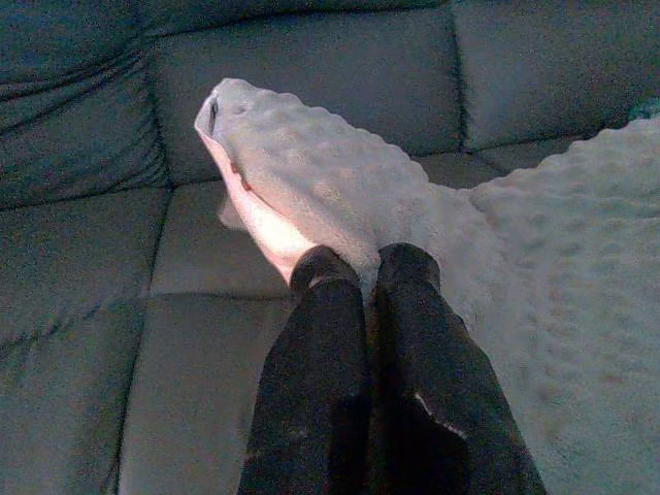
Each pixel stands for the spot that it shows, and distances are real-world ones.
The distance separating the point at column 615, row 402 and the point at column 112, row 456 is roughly 32.3 centimetres.
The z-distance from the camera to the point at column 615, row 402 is 9.7 centimetres.
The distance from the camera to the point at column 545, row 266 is 13.7 centimetres.
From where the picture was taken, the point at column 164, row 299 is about 42.8 centimetres away.
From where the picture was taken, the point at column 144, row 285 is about 45.3 centimetres away.
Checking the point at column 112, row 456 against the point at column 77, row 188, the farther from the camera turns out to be the point at column 77, row 188.
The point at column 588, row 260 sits 13.8 centimetres from the camera.
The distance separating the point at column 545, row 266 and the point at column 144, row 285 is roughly 42.0 centimetres.
